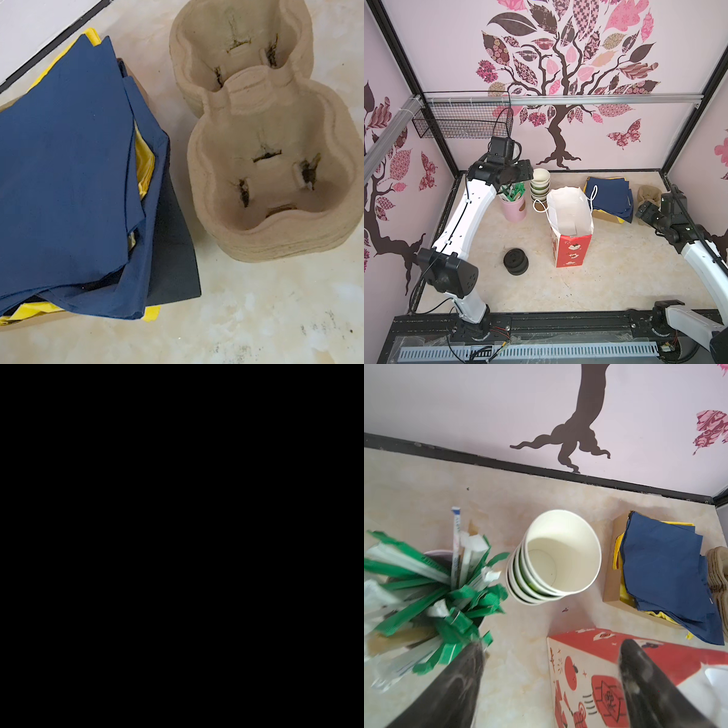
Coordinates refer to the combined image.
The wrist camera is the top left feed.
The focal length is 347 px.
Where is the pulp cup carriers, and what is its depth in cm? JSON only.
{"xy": [269, 123], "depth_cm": 24.8}
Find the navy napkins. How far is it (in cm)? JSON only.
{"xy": [54, 188], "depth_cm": 32.6}
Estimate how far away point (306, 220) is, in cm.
20.1
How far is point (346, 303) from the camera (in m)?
0.255
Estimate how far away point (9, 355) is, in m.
0.349
